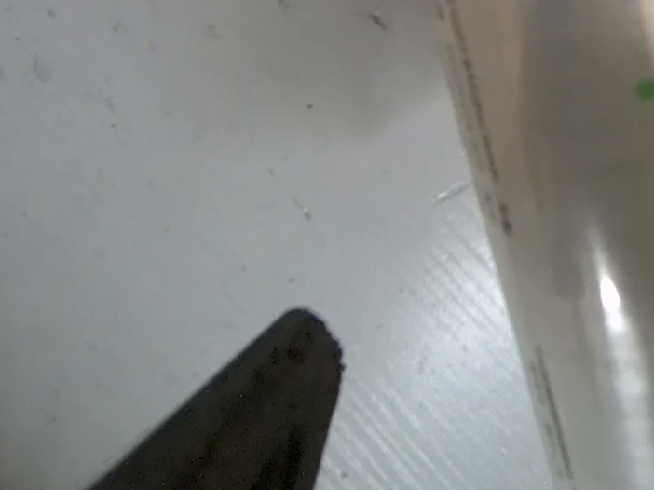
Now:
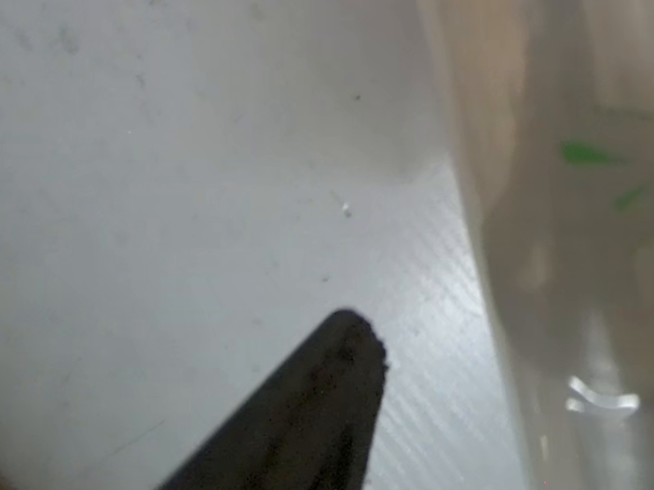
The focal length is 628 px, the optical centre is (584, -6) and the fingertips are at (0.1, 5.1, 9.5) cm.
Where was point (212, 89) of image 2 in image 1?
[176, 107]
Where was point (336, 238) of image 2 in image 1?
[299, 240]
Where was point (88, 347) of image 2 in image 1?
[72, 361]
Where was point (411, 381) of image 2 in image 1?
[377, 374]
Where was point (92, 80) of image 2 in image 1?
[65, 105]
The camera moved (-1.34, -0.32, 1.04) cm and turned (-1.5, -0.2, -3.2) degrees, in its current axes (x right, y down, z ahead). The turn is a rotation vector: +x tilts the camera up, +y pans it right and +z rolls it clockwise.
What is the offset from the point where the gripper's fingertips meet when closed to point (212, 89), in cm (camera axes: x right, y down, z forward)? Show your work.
Match in image 1: (176, 107)
Lens distortion: small
Corrected for the turn = (176, 107) rotated by (1.5, 0.2, 3.2) degrees = (176, 67)
Disparity in x = 176 - 212 = -36 px
Pixels from centre = 176 - 584 = -408 px
Depth = (focal length · move right - pixels from centre · move ahead) / disparity = (628 · (-1.34) - (-408) · 1.04) / (-36) = (-841.52 - (-424.32)) / (-36) = -417.2 / (-36) = 11.6 cm
Right of the camera = (x - centre x) · depth / focal length = (212 - 584) · 11.6 / 628 = -6.9 cm
Down from the camera = (y - centre y) · depth / focal length = (89 - (-6)) · 11.6 / 628 = 1.8 cm
From the fingertips = (right, down, depth) - fingertips = (-6.9, 1.8, 11.6) - (0.1, 5.1, 9.5) = (-7.0, -3.3, 2.1) cm
Is that point where the fingertips would close? no
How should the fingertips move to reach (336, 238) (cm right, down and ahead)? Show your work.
Match in image 1: (299, 240)
Lens distortion: small
Corrected for the turn = (299, 240) rotated by (1.5, 0.2, 3.2) degrees = (292, 205)
Disparity in x = 292 - 336 = -44 px
Pixels from centre = 292 - 584 = -292 px
Depth = (focal length · move right - pixels from centre · move ahead) / disparity = (628 · (-1.34) - (-292) · 1.04) / (-44) = (-841.52 - (-303.68)) / (-44) = -537.84 / (-44) = 12.2 cm
Right of the camera ≈ -4.8 cm
Down from the camera ≈ 4.4 cm
From the fingertips = (right, down, depth) - fingertips = (-4.8, 4.4, 12.2) - (0.1, 5.1, 9.5) = (-4.9, -0.7, 2.7) cm
Is that point where the fingertips would close? no
